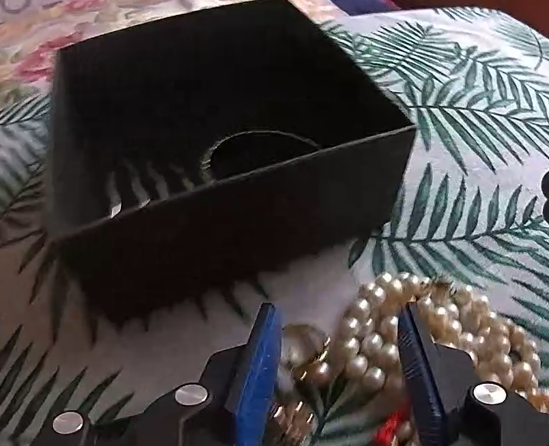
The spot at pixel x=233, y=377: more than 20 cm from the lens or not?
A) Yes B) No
B)

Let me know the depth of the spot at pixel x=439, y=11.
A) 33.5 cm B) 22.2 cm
A)

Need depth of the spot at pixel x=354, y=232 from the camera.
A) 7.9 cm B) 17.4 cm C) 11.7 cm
B)

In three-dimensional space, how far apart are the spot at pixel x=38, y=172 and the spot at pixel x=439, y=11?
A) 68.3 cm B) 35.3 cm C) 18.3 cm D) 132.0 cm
B)

